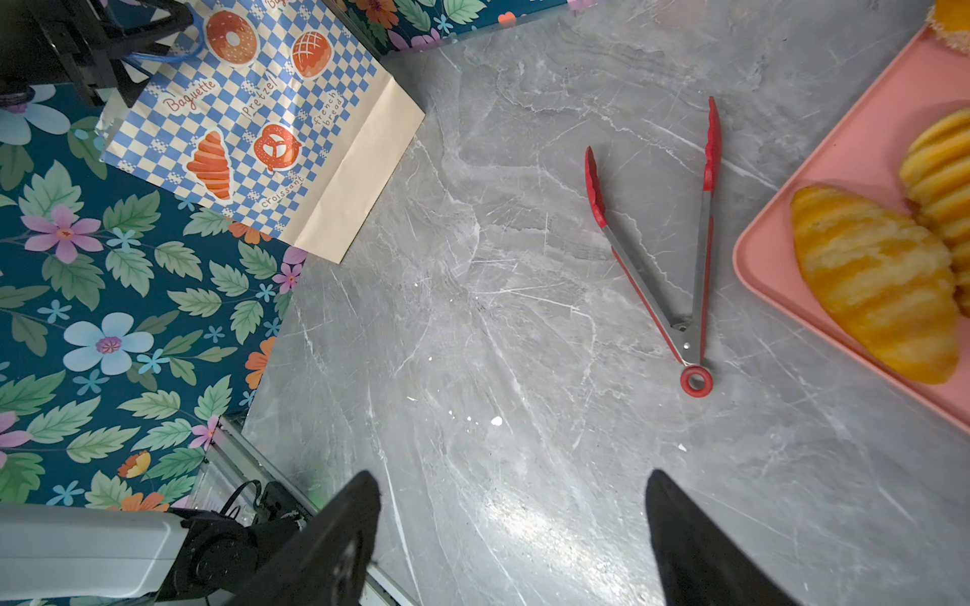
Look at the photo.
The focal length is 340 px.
For the fingers to line up with the fake bread at (x=872, y=284), the hand should shift 0.23 m to the right.
The axial distance from the jaws to the fake bread at (x=872, y=284) is 0.13 m.
